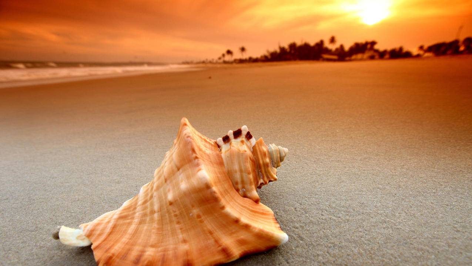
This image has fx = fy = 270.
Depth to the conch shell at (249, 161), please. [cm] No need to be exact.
18 cm

